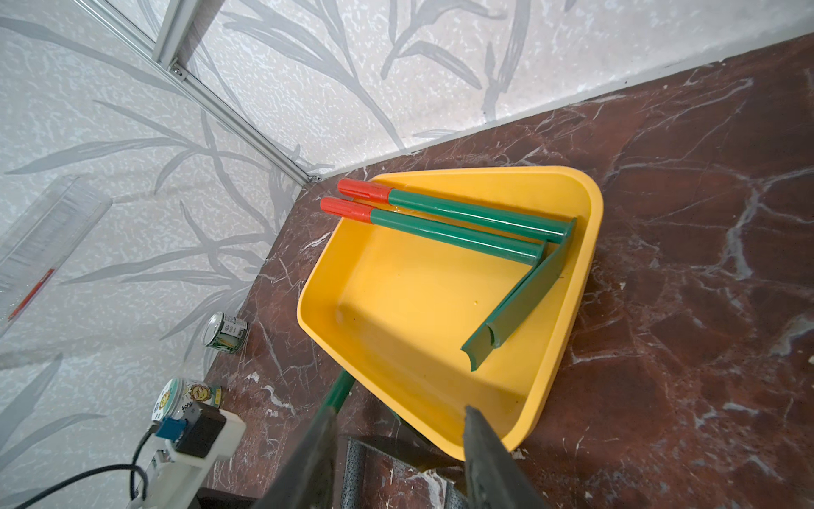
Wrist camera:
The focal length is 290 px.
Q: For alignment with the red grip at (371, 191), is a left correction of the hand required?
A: yes
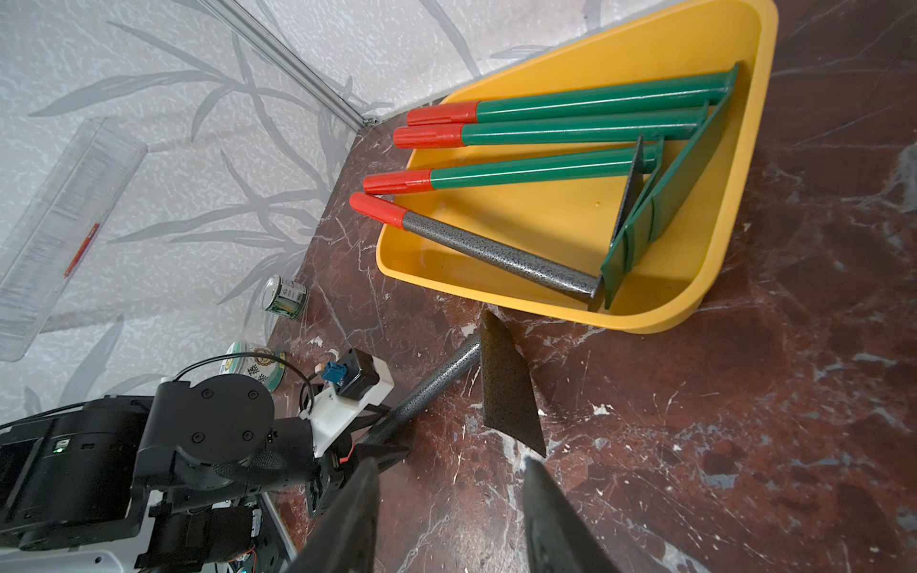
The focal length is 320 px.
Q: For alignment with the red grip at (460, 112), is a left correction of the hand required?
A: no
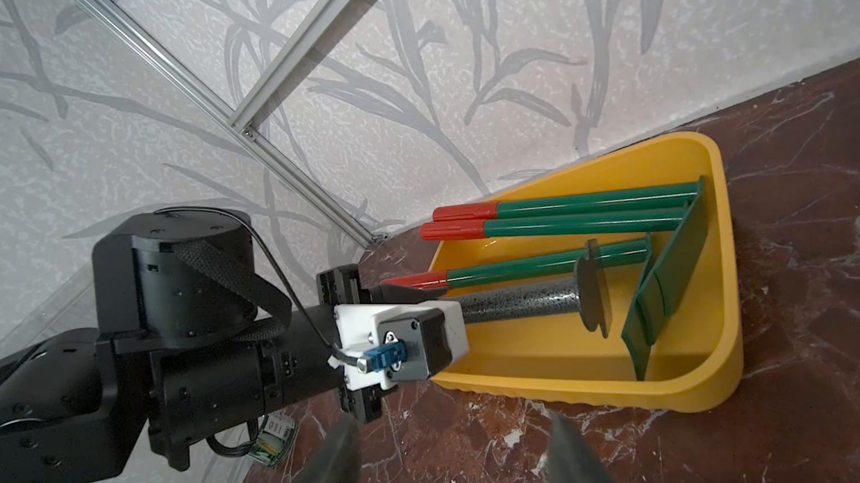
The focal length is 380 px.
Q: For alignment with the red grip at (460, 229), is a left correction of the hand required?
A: no
